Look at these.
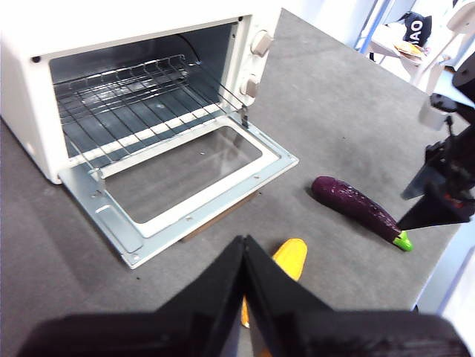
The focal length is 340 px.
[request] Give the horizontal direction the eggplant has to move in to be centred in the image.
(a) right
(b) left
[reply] (b)
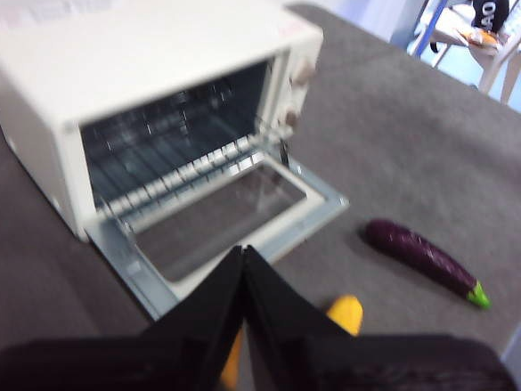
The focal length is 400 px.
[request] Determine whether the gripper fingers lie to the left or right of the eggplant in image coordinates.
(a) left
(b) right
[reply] (a)
